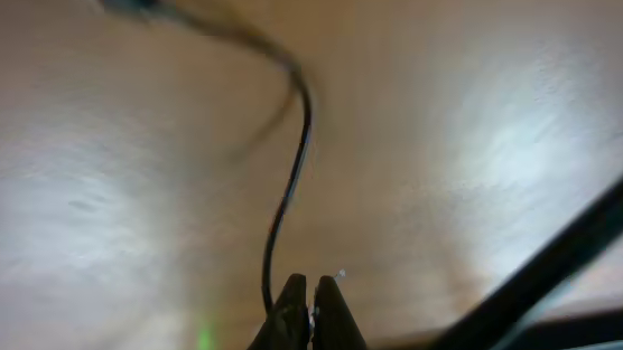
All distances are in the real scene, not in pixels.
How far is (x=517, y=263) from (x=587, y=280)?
0.061m

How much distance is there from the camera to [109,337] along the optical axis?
24.3cm

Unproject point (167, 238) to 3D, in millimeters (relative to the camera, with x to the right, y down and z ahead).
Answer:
(-77, 34, 197)

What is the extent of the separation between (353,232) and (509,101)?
102 millimetres

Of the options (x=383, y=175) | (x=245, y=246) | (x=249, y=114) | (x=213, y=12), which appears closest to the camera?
(x=213, y=12)

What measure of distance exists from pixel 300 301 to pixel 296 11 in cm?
10.6

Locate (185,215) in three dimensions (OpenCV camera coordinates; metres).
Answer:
(-0.064, 0.021, 0.188)

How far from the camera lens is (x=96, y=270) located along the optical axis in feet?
0.679

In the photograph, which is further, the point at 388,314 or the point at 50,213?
the point at 388,314

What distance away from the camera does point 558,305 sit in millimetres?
257

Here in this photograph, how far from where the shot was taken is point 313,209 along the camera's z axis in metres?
0.191

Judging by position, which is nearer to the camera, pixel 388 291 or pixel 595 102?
pixel 595 102

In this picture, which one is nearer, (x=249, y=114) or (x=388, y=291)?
(x=249, y=114)

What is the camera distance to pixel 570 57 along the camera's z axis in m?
0.152

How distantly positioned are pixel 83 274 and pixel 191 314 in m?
0.067

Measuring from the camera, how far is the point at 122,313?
23.0 cm

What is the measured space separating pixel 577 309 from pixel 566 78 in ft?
0.635

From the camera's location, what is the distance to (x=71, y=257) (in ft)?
0.659

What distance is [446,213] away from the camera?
0.199 meters

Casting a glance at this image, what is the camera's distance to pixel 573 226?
21.1cm

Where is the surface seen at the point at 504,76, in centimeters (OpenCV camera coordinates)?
(8.4, -4.3, 15.5)

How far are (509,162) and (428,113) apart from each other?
55 millimetres

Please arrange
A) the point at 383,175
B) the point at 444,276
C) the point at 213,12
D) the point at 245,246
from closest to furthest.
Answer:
the point at 213,12
the point at 383,175
the point at 245,246
the point at 444,276
